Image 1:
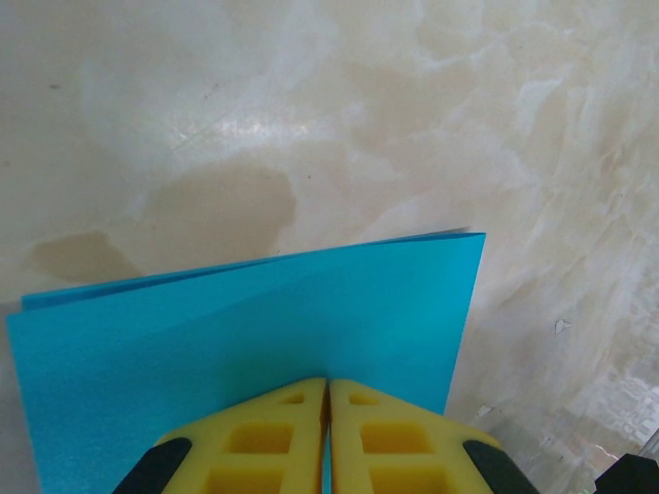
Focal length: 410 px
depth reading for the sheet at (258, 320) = 0.08 m
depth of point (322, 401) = 0.08 m
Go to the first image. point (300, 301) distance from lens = 0.08 m
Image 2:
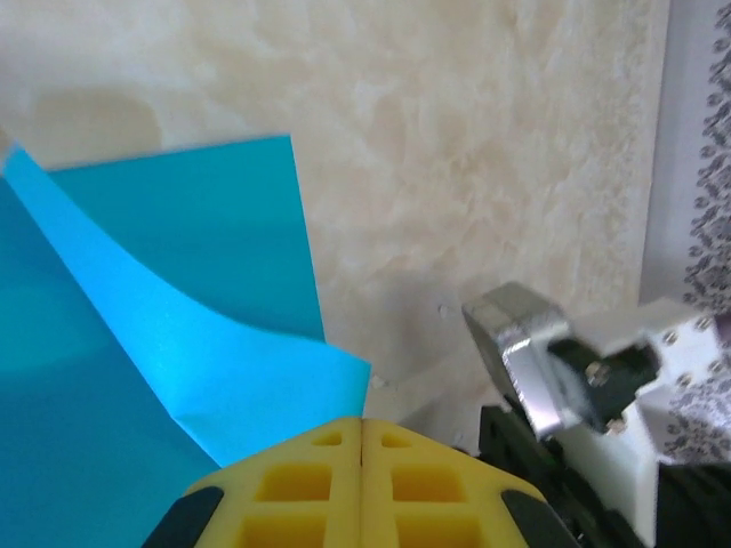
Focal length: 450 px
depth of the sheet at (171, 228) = 0.11 m
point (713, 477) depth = 0.16 m
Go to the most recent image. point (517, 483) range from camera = 0.07 m
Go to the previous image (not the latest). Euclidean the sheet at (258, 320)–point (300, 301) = 0.01 m
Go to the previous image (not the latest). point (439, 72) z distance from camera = 0.09 m
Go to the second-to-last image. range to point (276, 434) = 0.07 m
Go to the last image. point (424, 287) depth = 0.20 m
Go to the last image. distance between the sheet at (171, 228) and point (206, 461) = 0.06 m
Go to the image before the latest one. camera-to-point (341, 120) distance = 0.07 m
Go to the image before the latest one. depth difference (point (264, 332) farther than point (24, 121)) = 0.03 m
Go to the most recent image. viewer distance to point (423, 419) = 0.21 m
